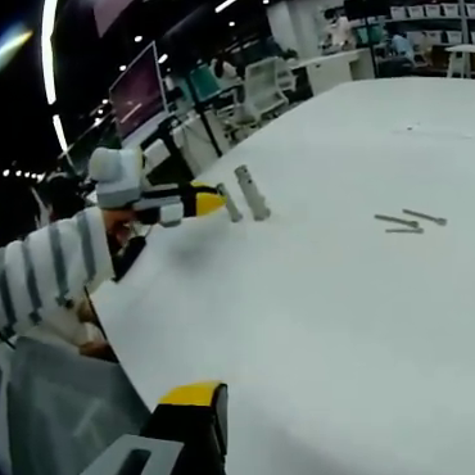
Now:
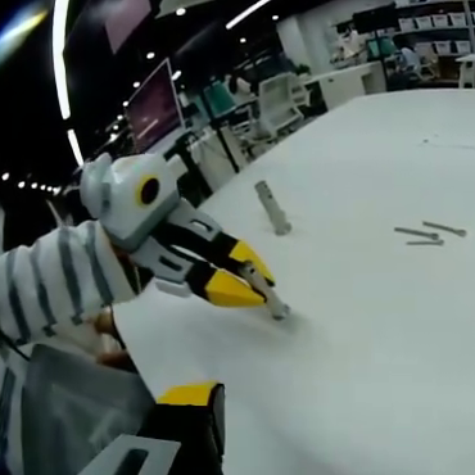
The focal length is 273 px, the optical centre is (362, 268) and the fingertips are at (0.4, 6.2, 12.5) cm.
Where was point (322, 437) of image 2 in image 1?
[309, 428]
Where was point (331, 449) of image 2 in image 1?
[319, 441]
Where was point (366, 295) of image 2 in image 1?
[345, 284]
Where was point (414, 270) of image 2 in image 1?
[393, 258]
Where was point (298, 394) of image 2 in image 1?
[283, 384]
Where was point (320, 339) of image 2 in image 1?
[302, 328]
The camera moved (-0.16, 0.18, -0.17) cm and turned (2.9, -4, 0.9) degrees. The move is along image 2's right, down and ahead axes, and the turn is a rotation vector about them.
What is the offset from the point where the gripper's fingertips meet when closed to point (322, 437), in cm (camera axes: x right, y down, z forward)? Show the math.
Match in image 1: (309, 428)
Lens distortion: too large to triangulate
Estimated depth: about 17.1 cm
Right of the camera: about -2.9 cm
Down from the camera: about 12.4 cm
From the fingertips = (right, down, depth) - fingertips = (-2.9, 12.4, 17.1) - (0.4, 6.2, 12.5) = (-3.3, 6.2, 4.6) cm
Between the fingers? no
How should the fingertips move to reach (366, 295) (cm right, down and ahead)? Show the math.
Match in image 1: (345, 284)
Lens distortion: small
Without the rotation = (345, 284) rotated by (-2.9, 4, -0.9) degrees = (364, 298)
Parallax in y = 298 - 295 = 3 px, too small to triangulate
Estimated depth: about 25.6 cm
Right of the camera = (x - centre x) * depth / focal length = (366 - 362) * 25.6 / 273 = 0.4 cm
Down from the camera = (y - centre y) * depth / focal length = (295 - 268) * 25.6 / 273 = 2.5 cm
From the fingertips = (right, down, depth) - fingertips = (0.4, 2.5, 25.6) - (0.4, 6.2, 12.5) = (0.0, -3.7, 13.1) cm
Between the fingers? no
